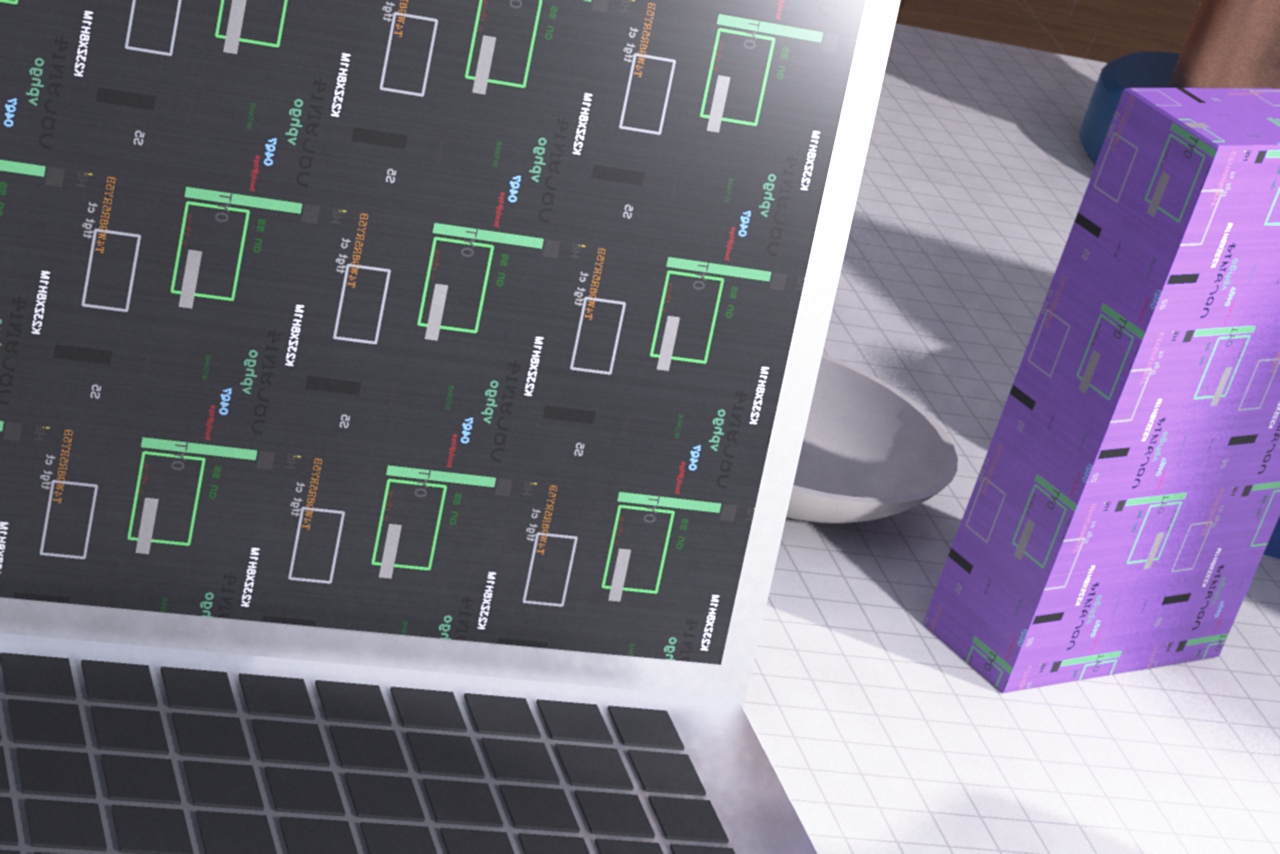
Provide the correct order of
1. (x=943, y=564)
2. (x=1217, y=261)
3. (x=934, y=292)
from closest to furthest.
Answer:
(x=1217, y=261) → (x=943, y=564) → (x=934, y=292)

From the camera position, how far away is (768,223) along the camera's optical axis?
2.495ft

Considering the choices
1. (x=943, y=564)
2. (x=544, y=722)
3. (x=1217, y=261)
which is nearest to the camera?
(x=544, y=722)

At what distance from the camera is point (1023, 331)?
110.4 cm

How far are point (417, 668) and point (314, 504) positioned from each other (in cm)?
5.2

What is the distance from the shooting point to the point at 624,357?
2.485ft

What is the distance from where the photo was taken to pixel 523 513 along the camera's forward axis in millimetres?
760

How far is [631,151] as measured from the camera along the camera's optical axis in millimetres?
744

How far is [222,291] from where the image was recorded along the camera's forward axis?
0.72 meters

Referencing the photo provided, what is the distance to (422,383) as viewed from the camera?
0.74 meters

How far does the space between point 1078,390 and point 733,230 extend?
126mm

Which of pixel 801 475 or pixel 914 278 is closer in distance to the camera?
pixel 801 475

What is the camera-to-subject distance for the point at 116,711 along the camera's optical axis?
0.71m

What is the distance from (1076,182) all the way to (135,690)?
2.107 ft

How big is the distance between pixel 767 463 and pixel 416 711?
0.362 feet

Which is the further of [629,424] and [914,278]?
[914,278]

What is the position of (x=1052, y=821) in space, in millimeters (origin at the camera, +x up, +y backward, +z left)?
(-103, -808, -108)

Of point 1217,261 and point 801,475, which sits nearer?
point 1217,261

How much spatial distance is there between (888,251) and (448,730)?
44.0cm

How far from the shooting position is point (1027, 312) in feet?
3.68

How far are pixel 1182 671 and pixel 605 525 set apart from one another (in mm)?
222

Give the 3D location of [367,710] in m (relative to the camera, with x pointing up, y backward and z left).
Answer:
(-0.068, -0.738, 0.065)

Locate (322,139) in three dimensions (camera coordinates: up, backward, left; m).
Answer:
(0.067, -0.718, 0.074)
